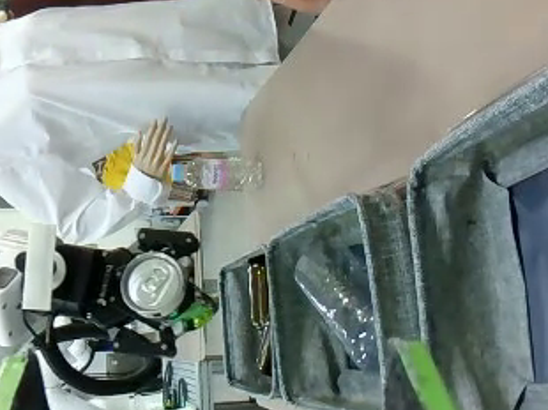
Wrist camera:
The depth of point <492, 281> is 0.510 metres.
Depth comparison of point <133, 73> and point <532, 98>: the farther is point <133, 73>.
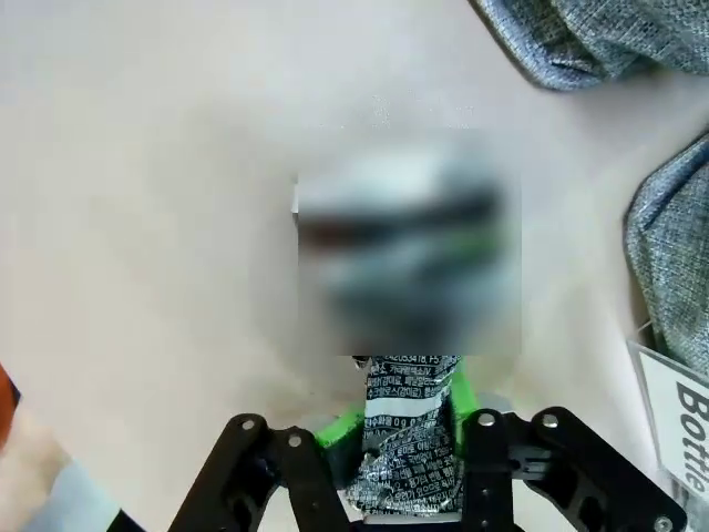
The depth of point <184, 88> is 0.134 metres.
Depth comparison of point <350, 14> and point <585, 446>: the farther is point <350, 14>.
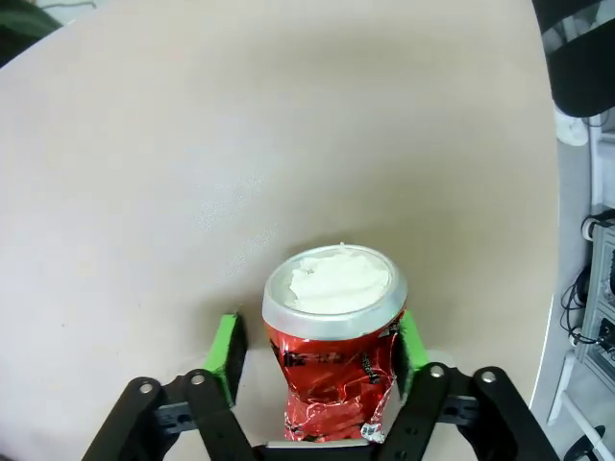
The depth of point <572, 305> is 1.110 metres.
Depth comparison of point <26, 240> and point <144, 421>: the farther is point <26, 240>.
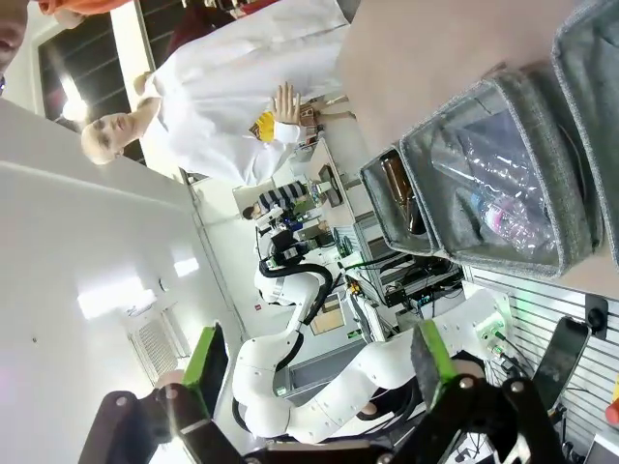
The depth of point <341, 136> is 3.502 metres.
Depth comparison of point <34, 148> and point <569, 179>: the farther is point <34, 148>.
